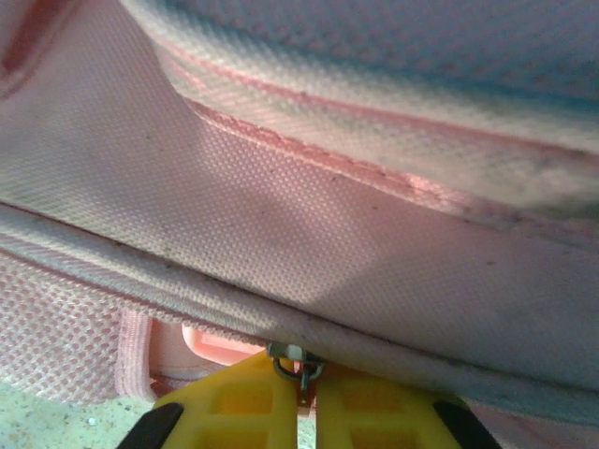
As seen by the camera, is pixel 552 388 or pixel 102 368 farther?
pixel 102 368

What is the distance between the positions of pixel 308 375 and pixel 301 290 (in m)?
0.018

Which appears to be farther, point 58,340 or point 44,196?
point 58,340

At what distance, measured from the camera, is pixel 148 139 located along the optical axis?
69mm

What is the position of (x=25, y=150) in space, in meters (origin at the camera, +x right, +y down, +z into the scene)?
(-0.052, -0.015, 0.068)

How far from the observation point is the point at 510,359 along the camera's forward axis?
0.220 feet

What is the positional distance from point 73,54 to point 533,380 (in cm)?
10.7

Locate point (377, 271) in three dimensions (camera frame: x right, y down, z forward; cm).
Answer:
(1.4, 0.8, 6.5)

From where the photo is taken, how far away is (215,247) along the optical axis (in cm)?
6.6

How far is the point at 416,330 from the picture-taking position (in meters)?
0.066

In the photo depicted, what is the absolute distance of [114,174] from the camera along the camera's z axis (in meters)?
0.067

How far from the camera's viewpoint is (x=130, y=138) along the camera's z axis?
0.225 feet

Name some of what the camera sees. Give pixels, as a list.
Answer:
- small metal ring (298,359)

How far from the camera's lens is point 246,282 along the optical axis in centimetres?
6.6

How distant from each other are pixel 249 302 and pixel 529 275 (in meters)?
0.051

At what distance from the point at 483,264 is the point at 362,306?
2.3 centimetres

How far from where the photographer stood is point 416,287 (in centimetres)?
6.5
